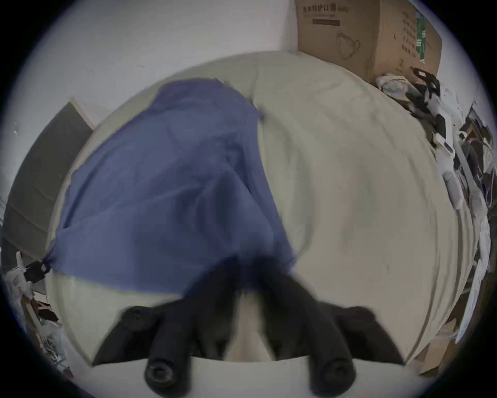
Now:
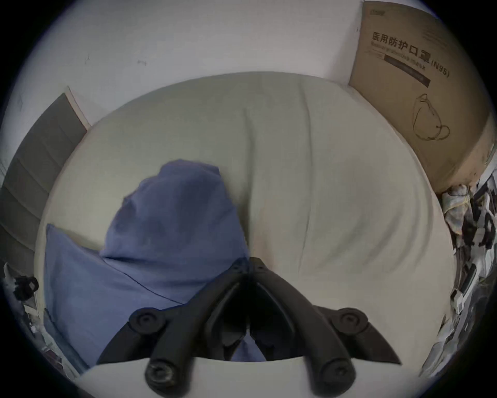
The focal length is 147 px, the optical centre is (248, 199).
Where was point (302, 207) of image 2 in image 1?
[248, 75]
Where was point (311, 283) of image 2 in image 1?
[256, 86]
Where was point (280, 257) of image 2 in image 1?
[239, 84]
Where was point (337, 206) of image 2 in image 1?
[267, 72]
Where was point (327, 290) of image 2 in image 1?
[265, 86]
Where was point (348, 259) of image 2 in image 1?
[275, 80]
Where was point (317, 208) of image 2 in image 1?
[256, 74]
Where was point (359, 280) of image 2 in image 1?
[286, 84]
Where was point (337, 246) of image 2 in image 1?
[268, 78]
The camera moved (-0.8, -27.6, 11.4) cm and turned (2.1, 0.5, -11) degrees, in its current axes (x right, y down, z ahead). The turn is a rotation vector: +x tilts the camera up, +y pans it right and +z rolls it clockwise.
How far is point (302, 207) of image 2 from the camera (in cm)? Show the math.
Match in image 1: (248, 75)
Lens distortion: too large to triangulate
Depth by eye ≈ 15.3 cm
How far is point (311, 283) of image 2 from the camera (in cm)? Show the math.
Match in image 1: (256, 86)
Lens distortion: too large to triangulate
Depth by eye ≈ 11.5 cm
